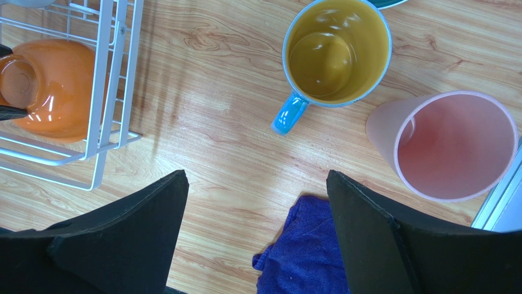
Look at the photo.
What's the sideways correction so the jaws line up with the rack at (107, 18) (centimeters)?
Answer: left by 13.5 cm
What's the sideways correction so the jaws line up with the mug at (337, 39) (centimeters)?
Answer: right by 9.2 cm
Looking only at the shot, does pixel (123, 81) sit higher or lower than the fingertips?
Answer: higher
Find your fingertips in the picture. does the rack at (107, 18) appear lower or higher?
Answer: higher
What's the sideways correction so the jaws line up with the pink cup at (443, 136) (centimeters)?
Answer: right by 19.3 cm
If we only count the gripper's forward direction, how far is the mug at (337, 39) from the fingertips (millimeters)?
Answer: 205 mm
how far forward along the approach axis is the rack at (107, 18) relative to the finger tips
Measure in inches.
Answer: 6.1 in
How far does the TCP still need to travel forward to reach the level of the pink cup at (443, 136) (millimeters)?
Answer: 99 mm
